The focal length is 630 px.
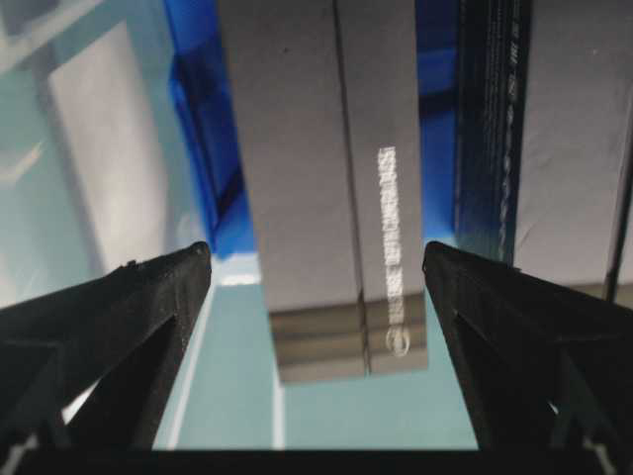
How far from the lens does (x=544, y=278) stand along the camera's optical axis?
0.202 meters

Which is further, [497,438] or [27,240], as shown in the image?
[27,240]

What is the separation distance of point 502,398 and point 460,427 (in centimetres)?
9.3

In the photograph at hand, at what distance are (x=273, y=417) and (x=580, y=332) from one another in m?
0.145

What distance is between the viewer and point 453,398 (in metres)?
0.223

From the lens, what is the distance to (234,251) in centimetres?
29.7

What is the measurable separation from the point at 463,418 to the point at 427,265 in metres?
0.081

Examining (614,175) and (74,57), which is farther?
(614,175)

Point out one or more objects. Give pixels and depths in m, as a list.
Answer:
- box lettering (393,238): 0.196 m

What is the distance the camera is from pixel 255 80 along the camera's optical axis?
0.172m

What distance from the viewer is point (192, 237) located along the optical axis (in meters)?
0.259

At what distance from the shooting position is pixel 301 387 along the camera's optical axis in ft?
0.757

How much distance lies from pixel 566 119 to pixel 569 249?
0.043m

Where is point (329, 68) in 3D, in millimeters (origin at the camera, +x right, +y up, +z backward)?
(6, 45, -171)

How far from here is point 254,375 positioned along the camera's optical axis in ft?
0.792

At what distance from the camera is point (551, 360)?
0.305ft

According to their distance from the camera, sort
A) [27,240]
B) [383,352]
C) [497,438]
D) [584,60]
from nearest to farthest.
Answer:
[497,438]
[27,240]
[584,60]
[383,352]

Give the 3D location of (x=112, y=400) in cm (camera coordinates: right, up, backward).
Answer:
(-4.0, -3.5, -13.0)
